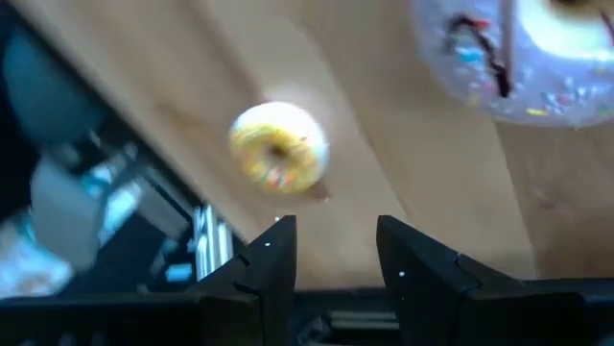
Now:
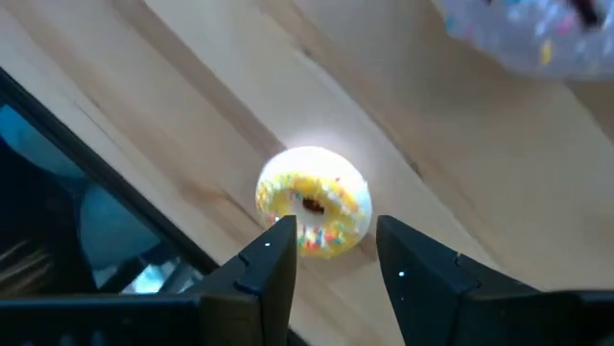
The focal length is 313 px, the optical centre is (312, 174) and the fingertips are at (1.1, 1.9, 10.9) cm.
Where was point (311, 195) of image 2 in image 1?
[279, 146]
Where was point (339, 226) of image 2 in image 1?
[297, 173]
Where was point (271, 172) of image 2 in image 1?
[248, 120]
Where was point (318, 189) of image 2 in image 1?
[286, 144]
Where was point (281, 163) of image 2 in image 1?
[259, 115]
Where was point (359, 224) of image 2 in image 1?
[314, 174]
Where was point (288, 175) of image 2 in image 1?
[263, 127]
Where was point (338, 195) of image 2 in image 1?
[302, 151]
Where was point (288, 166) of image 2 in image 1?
[264, 118]
